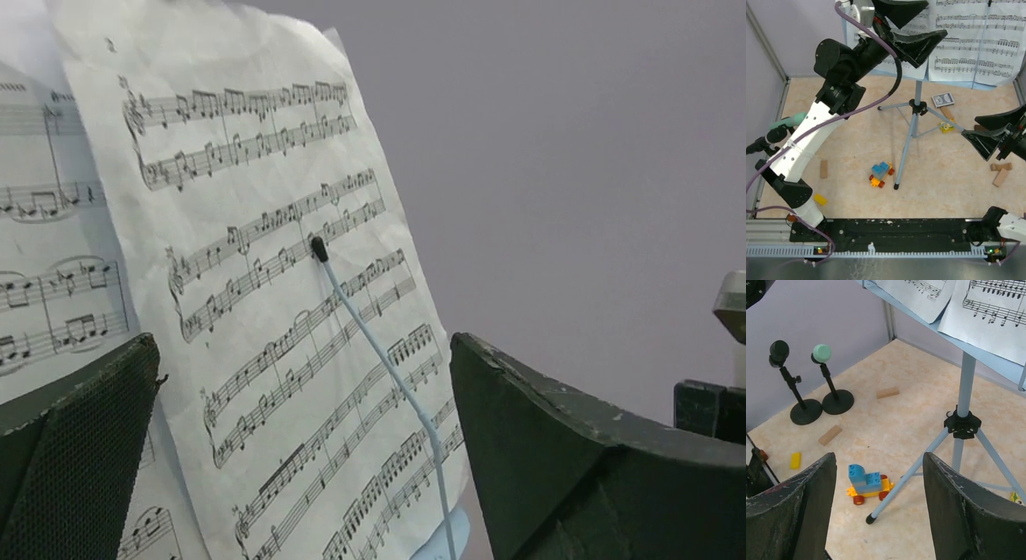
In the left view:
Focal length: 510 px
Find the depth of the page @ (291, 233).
About 24.1 centimetres.

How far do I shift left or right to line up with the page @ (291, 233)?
0.6 centimetres to the left.

